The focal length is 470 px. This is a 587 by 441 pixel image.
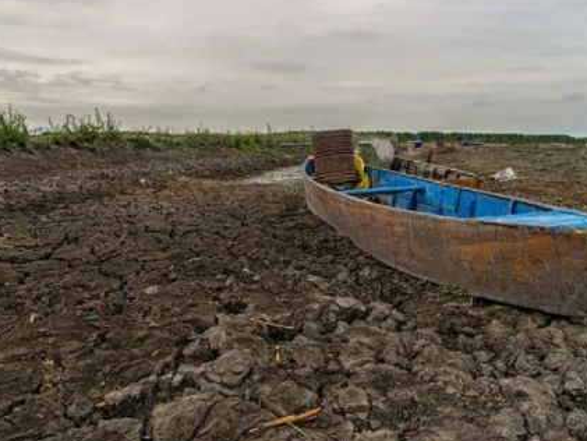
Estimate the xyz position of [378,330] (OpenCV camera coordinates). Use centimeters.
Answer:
(68, 88, 372)

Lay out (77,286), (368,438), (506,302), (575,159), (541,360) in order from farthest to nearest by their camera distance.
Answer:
(575,159)
(77,286)
(506,302)
(541,360)
(368,438)

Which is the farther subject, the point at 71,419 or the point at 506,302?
the point at 506,302

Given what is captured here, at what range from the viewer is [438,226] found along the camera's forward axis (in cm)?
427

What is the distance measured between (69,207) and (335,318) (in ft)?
19.3

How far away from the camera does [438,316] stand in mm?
3895

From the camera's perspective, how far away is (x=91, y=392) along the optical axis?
2.94m

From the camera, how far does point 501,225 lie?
12.0ft

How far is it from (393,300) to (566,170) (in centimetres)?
1673

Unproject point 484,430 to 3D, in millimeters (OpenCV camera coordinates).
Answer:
(1062, 1169, 2541)

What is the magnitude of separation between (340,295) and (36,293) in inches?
111

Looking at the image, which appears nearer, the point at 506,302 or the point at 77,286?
the point at 506,302

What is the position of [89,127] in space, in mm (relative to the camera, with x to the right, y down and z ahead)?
(-6760, -3034, 16067)

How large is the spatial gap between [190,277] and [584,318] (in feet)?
11.8

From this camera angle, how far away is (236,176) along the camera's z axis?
1620 cm

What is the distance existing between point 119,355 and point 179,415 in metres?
0.90

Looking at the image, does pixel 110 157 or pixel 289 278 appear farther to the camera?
pixel 110 157

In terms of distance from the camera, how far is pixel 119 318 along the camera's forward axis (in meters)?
3.93

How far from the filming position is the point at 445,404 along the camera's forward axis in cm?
280

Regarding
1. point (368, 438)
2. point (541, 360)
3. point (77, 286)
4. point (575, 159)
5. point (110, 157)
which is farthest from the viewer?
point (575, 159)

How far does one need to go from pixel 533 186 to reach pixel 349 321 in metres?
11.0

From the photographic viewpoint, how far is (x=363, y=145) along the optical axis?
25299mm

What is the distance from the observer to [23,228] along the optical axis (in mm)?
6478
